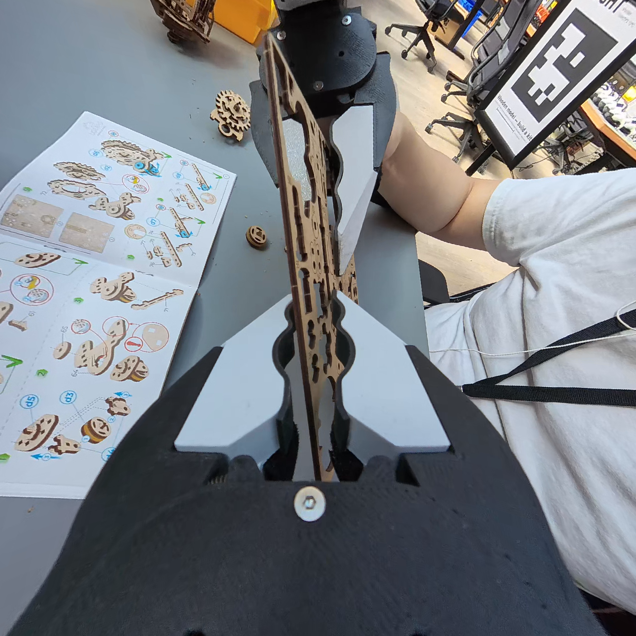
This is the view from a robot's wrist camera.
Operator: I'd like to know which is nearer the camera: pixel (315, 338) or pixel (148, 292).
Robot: Pixel (315, 338)
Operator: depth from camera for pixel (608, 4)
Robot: 526 mm
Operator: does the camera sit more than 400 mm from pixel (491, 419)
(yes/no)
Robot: No
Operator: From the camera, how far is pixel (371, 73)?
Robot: 160 mm
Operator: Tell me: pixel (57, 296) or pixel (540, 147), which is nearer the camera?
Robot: Pixel (57, 296)
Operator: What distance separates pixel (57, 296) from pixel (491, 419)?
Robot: 396 mm
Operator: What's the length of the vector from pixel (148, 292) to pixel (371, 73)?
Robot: 210 mm
